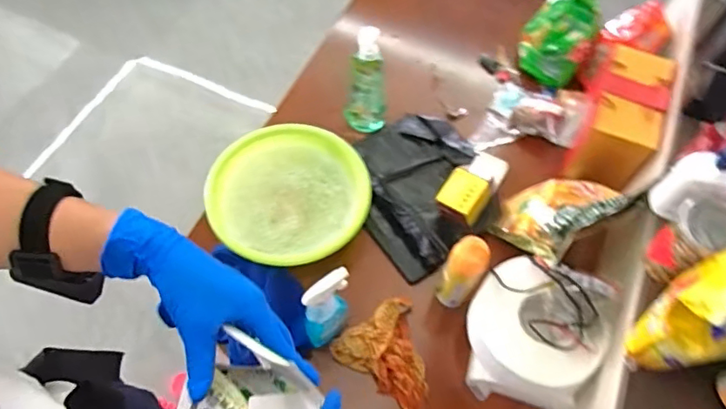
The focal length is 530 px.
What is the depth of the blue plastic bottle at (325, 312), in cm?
95.4
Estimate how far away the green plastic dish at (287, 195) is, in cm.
111.2
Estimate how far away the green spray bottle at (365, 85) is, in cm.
118.9
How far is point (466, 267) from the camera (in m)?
0.98
